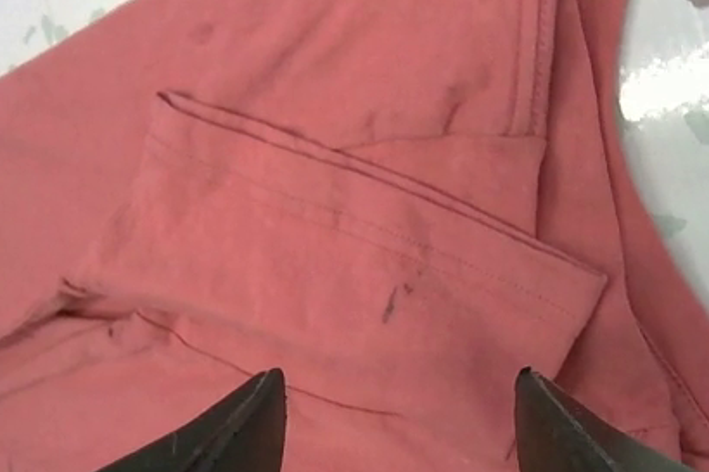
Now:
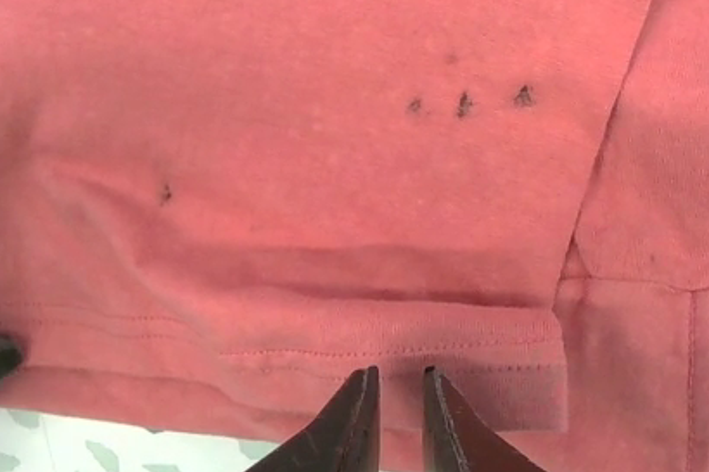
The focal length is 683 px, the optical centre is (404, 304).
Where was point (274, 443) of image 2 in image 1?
out of view
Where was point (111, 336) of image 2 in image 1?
out of view
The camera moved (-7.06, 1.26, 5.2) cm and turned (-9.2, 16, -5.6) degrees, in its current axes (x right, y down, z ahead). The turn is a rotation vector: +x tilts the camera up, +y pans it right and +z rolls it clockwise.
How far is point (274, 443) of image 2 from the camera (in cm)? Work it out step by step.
Same point in image 1: out of view, so can't triangulate
Depth ≈ 22.2 cm
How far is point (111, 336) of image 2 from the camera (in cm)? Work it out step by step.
Same point in image 1: out of view, so can't triangulate
Depth ≈ 21.6 cm
